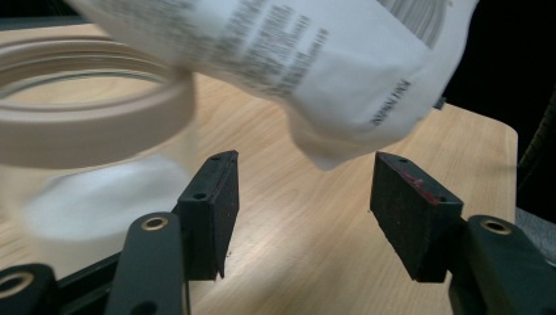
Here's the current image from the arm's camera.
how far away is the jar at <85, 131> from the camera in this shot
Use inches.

about 3.1 inches

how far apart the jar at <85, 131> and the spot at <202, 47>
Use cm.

about 4.2 centimeters

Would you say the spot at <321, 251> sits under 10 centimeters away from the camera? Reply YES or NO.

NO

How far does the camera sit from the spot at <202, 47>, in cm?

about 8.9 centimeters

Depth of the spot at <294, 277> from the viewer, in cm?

about 14.7 centimeters

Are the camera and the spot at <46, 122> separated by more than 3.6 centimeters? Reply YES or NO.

YES

